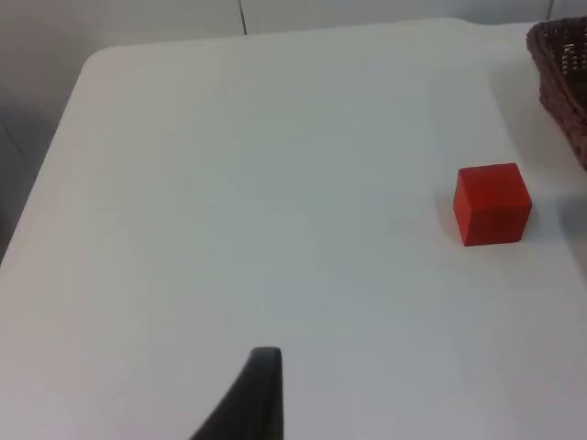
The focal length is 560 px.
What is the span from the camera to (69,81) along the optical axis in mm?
801

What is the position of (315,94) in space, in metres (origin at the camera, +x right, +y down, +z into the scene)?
(0.021, -0.158, 0.654)

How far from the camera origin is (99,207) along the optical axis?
56.1 centimetres

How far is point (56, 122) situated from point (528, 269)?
70.2cm

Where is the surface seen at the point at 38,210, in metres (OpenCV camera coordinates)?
(-0.259, -0.020, 0.566)

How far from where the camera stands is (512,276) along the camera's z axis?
46.8 centimetres

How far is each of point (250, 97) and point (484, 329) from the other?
37.9cm

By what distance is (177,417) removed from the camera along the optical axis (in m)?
0.412

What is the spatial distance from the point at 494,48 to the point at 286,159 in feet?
0.994

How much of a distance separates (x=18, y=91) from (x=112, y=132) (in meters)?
0.273

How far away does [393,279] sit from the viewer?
1.563 ft

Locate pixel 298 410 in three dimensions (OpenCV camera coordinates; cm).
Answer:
(0.1, 13.0, 40.9)

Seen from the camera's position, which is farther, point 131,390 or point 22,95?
point 22,95

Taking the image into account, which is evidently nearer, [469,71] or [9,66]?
[469,71]

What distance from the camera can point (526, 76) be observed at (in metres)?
0.640

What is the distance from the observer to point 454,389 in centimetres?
40.9

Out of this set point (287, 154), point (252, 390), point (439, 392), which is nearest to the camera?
point (252, 390)

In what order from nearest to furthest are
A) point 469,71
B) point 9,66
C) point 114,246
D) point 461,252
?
point 461,252
point 114,246
point 469,71
point 9,66

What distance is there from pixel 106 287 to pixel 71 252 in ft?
0.195

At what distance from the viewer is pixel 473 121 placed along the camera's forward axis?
23.57 inches

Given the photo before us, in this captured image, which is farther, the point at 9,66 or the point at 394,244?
the point at 9,66

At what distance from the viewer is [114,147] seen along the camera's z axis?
0.622 meters

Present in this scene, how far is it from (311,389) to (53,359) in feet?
0.681
